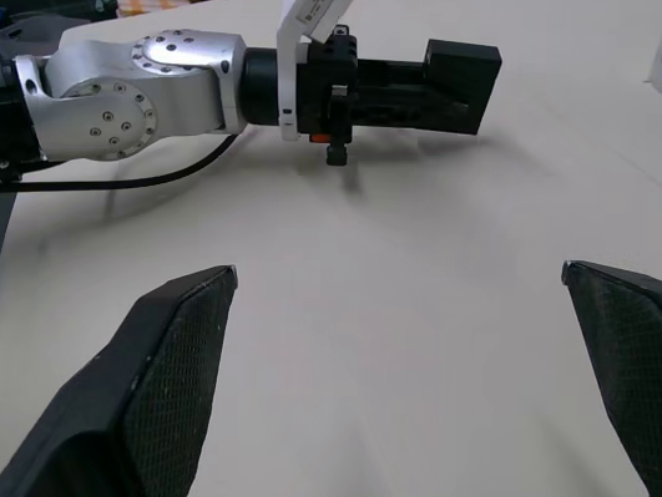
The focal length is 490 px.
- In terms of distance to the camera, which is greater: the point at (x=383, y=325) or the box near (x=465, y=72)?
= box near (x=465, y=72)
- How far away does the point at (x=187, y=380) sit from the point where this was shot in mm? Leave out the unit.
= 75
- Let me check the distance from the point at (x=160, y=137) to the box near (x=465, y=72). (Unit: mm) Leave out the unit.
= 187
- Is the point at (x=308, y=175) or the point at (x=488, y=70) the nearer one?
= point at (x=488, y=70)
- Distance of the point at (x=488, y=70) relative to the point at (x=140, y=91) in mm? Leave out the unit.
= 200
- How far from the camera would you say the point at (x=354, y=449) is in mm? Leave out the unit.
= 199
